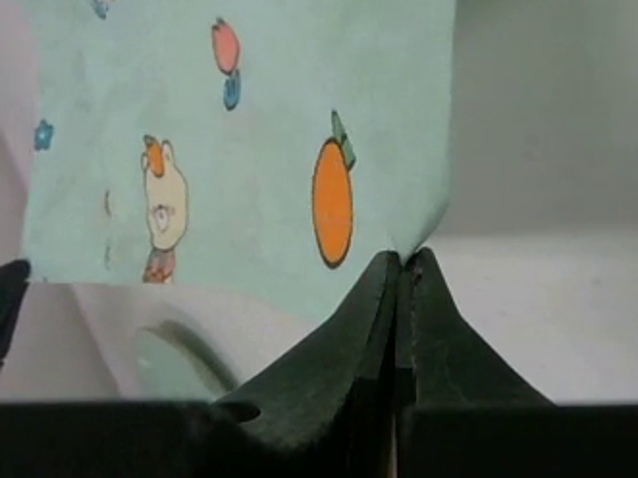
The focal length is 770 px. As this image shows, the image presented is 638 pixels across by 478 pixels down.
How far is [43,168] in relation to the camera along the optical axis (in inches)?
23.67

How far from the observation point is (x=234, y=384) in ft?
2.004

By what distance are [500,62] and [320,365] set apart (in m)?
0.198

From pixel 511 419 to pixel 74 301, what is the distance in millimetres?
936

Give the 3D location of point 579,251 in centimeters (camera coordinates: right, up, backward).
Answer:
(9.6, -0.5, -27.3)

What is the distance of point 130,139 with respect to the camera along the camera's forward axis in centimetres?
49.6

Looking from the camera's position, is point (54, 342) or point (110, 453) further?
point (54, 342)

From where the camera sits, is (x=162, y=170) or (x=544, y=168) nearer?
(x=544, y=168)

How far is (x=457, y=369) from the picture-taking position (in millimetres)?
87

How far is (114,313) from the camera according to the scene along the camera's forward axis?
2.569 feet

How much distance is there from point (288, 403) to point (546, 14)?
0.197 meters

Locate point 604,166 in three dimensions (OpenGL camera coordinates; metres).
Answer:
(0.096, 0.024, -0.246)

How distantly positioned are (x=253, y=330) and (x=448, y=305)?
0.434m

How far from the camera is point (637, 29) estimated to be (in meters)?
0.214

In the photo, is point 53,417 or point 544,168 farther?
point 544,168

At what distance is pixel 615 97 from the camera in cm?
23.1

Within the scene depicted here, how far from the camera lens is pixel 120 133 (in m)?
0.508

